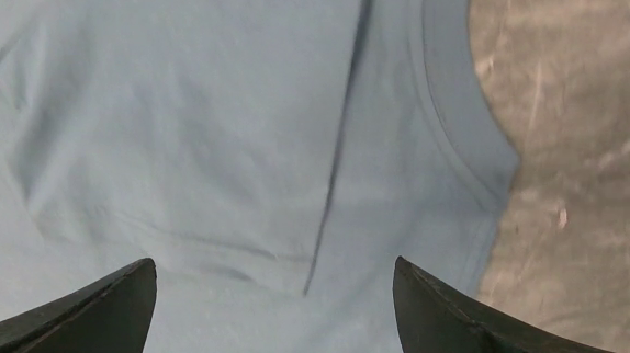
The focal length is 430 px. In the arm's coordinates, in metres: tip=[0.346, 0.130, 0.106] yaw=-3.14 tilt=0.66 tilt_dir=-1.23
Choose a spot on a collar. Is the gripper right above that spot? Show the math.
Collar: at (454, 121)
Spot straight below the gripper: (322, 208)
Gap right in the image: about 0.065 m
Gap up in the image: about 0.048 m
Image right, in the arm's axes = (cos(yaw), sin(yaw)) = (cos(-3.14), sin(-3.14)) = (-1.000, -0.002)
Image up, in the arm's axes = (-sin(yaw), cos(yaw)) = (0.002, -1.000)
Move = gap right * image right + gap up * image up = 0.065 * (-1.000, -0.002) + 0.048 * (0.002, -1.000) = (-0.065, -0.048) m
New position = tip + move = (0.346, 0.130) + (-0.065, -0.048) = (0.281, 0.082) m
Length of the move = sqrt((-0.065)^2 + (-0.048)^2) = 0.081 m
Lined up (within 0.02 m)? 0.081 >= 0.02, so no
